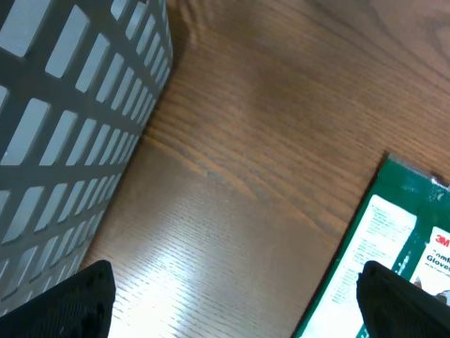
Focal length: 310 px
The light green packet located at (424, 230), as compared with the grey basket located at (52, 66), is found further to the right in the image.
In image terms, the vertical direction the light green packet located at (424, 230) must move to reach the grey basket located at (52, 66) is up.
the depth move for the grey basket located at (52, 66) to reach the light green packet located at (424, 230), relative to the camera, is farther
